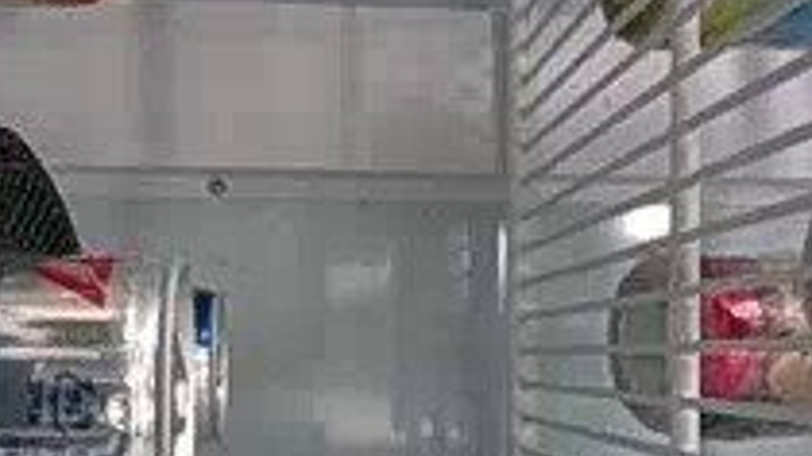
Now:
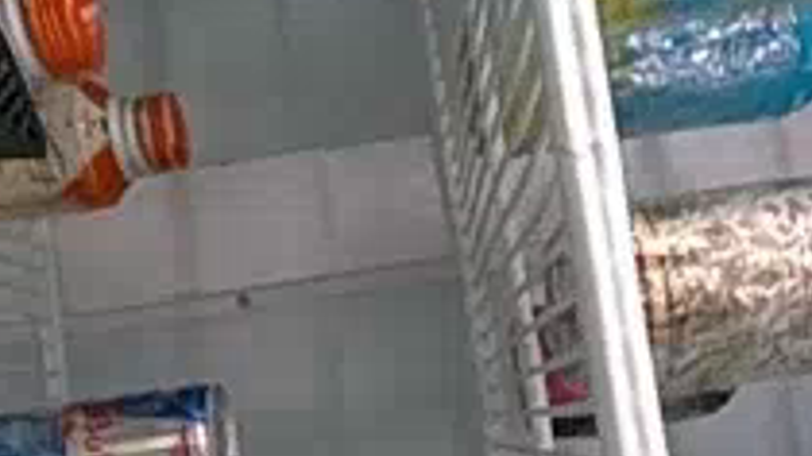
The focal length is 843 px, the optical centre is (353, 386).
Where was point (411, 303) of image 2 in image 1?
[439, 225]
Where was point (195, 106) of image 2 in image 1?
out of view
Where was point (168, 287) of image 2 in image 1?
[122, 151]
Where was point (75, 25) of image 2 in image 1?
out of view
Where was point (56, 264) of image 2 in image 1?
out of view
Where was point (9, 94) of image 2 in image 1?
out of view
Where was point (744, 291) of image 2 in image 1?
out of view
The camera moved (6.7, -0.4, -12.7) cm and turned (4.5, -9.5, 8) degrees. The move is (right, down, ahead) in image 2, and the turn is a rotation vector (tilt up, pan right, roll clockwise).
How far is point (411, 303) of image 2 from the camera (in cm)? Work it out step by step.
Same point in image 1: (439, 225)
Lens distortion: small
Corrected for the turn = (439, 225) rotated by (-4.5, 9.5, -8) degrees = (562, 269)
Disparity in x = 562 - 411 = 151 px
Pixels from centre = 562 - 353 = 209 px
Depth = (focal length * move right - pixels from centre * move ahead) / disparity = (843 * 6.7 - 209 * (-12.7)) / 151 = (5648.1 - (-2654.3)) / 151 = 8302.4 / 151 = 55.0 cm
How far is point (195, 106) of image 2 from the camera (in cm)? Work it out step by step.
Same point in image 1: out of view, so can't triangulate
Estimated depth: about 57.1 cm
